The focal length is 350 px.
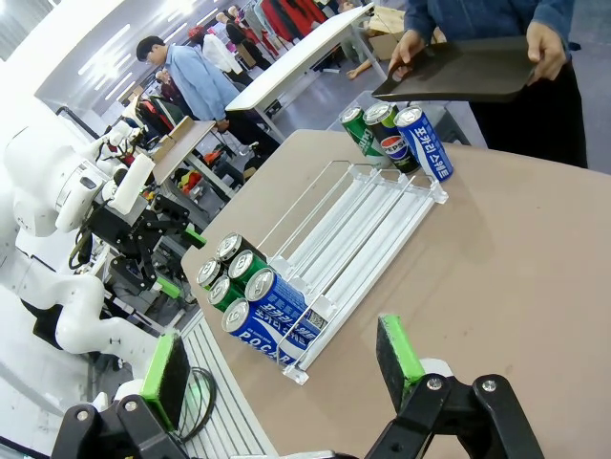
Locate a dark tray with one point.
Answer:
(453, 72)

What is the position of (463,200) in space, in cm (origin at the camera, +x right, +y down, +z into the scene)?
(25.0, -5.9, 51.0)

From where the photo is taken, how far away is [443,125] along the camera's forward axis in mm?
1354

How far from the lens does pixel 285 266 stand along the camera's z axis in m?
0.651

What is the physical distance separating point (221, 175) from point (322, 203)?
2.525m

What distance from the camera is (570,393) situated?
0.837ft

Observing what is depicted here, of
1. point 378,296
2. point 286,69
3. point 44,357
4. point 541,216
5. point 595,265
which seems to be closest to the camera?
point 595,265

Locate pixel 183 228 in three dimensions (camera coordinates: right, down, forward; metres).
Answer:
(-0.181, -0.014, 0.493)

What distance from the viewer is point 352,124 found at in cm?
62.9

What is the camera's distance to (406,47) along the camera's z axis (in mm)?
691

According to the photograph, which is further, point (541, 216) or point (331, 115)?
point (331, 115)

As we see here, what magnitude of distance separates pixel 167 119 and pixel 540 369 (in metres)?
3.863

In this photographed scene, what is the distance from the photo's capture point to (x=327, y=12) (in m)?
3.618

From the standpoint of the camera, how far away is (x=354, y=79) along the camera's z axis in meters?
3.417

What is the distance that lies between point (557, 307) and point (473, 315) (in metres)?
0.109

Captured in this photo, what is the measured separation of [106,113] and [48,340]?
9.922 ft

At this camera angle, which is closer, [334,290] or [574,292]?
[574,292]

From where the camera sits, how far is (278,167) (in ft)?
3.377
